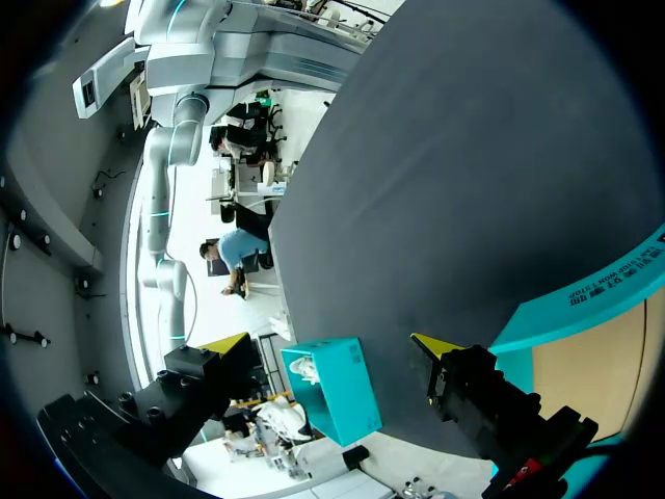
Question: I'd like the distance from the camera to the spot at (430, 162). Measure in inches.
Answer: 12.7 inches, roughly.

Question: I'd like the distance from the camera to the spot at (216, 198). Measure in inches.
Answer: 127.4 inches, roughly.

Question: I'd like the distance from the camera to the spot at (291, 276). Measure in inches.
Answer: 38.5 inches, roughly.

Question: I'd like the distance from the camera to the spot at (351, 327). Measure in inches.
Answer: 23.1 inches, roughly.

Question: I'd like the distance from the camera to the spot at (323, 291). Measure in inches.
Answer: 28.1 inches, roughly.

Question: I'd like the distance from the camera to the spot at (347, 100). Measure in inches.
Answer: 19.3 inches, roughly.

